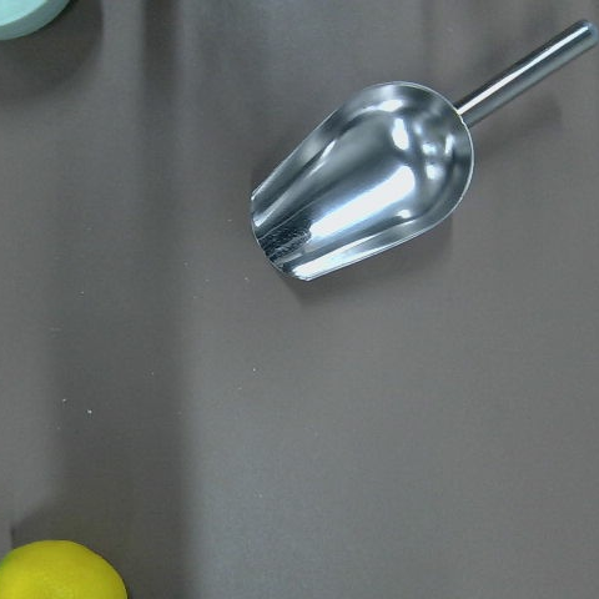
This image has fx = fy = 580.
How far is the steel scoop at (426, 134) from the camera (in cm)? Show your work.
Real span ≈ 8.4 cm
Edge pixels: (387, 83), (466, 188)
Apparent span = √((466 − 387)² + (188 − 83)²) = 131 px
Distance = focal length × real span / apparent span = 580 × 8.4 / 131 = 37.2 cm
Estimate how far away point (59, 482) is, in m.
0.400
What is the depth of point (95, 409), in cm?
40.1
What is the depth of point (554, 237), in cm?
39.9
